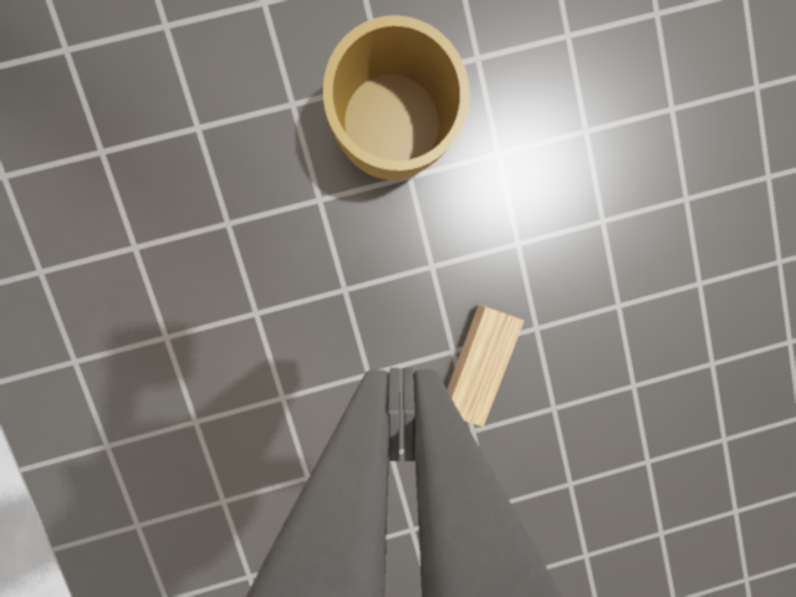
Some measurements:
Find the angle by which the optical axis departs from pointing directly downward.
approximately 8 deg
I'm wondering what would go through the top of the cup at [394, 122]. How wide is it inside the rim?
approximately 2.2 inches
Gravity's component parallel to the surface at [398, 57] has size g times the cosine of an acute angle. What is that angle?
approximately 5 deg
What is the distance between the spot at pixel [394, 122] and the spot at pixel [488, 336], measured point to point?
approximately 5.0 inches
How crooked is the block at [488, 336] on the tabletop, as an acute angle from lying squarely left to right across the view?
approximately 71 deg
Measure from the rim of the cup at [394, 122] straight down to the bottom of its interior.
approximately 1.7 inches
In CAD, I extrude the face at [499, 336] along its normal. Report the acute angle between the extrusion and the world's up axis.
approximately 0 deg
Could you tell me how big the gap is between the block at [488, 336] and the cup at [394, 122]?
approximately 3.2 inches
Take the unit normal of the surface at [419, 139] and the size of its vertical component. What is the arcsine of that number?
approximately 90 deg
